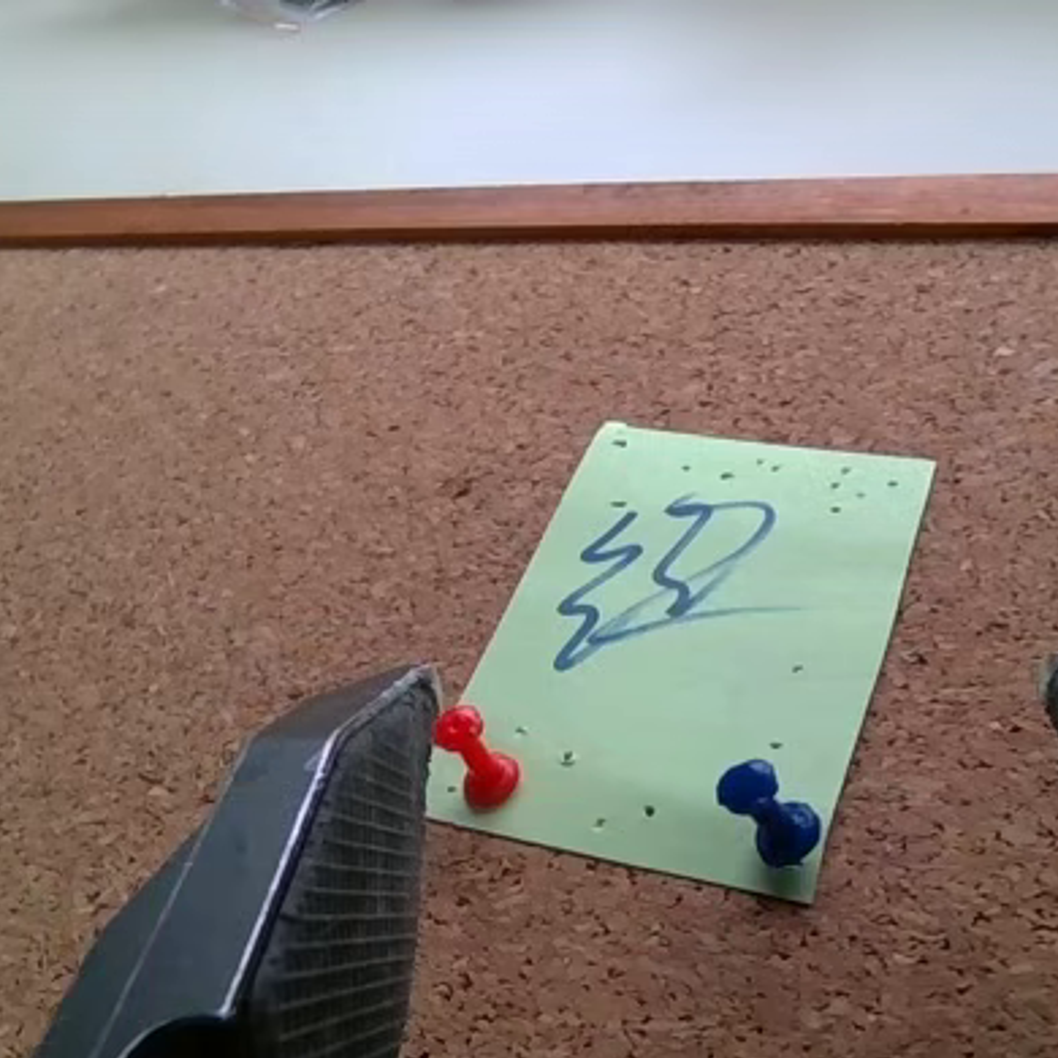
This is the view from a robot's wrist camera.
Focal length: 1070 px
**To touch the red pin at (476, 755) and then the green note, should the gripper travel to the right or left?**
right

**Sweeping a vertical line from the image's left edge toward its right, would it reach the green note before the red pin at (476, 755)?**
no

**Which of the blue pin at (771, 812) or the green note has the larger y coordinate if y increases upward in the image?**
the green note

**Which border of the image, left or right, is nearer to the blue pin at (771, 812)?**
right

